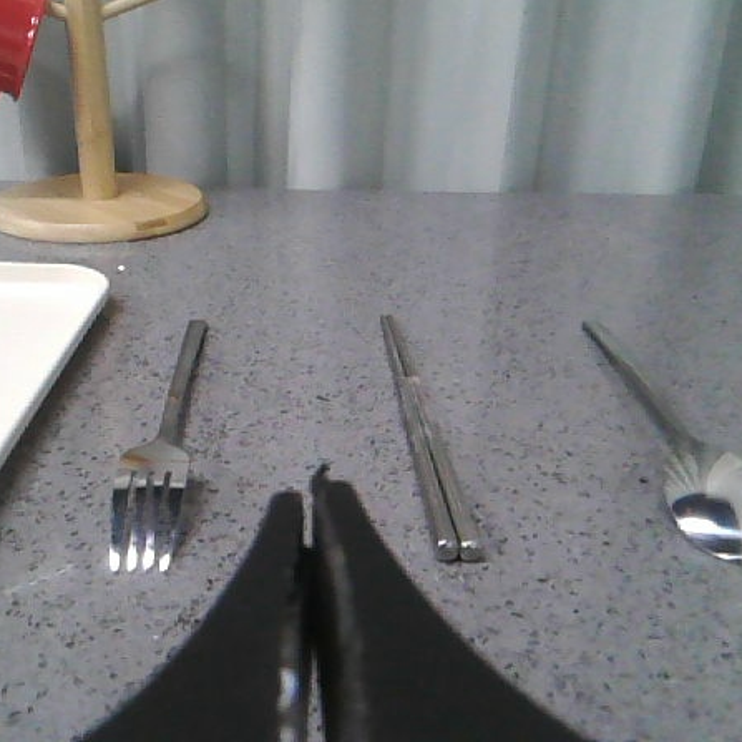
> tcp to the spoon along the approach axis, how far
Give it in centimetres. Round it.
14
> Is the silver fork left or right of the robot hand?
left
> Would a 8.9cm advance of the TCP along its approach vector fall short of the silver fork?
yes
> Must the jaws be moved left so they line up with the spoon?
no
